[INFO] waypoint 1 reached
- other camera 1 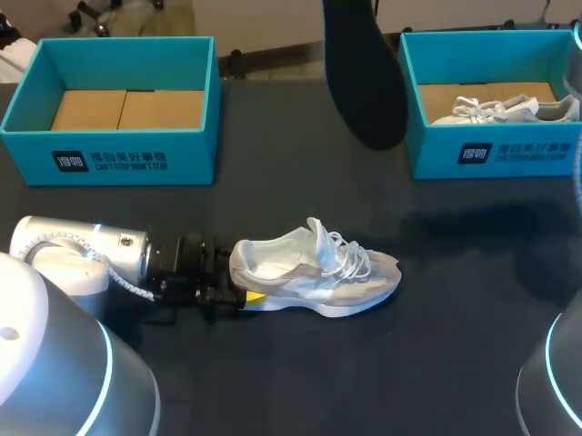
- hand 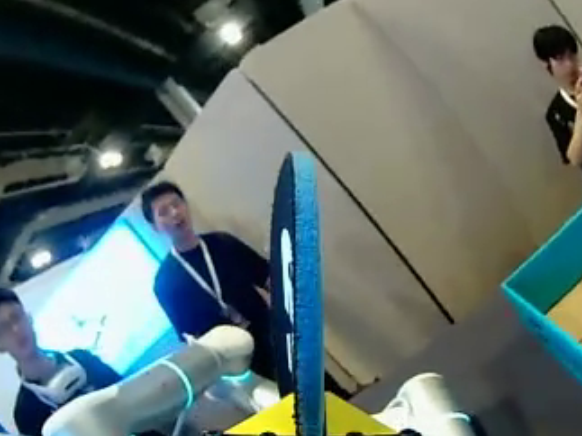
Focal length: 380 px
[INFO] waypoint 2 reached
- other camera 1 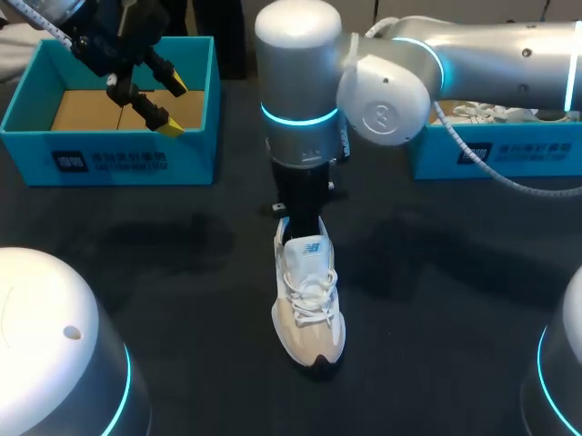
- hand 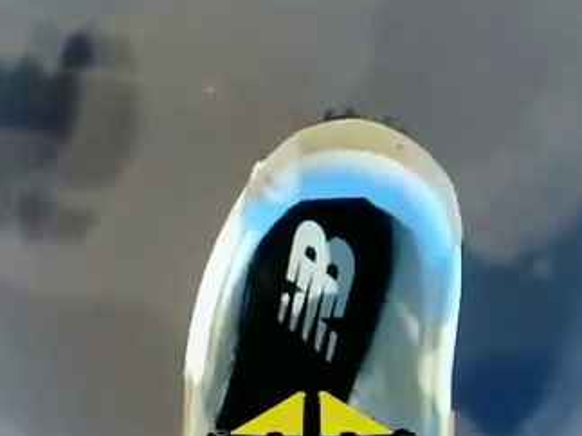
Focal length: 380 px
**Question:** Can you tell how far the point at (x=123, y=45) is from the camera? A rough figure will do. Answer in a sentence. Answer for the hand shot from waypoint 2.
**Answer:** I'd estimate 0.2m.

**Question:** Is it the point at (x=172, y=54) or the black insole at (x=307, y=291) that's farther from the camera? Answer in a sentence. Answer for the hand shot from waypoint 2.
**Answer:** I'd go with the point at (x=172, y=54).

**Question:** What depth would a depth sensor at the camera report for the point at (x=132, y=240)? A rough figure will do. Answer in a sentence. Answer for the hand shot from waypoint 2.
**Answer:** It's about 0.2m away.

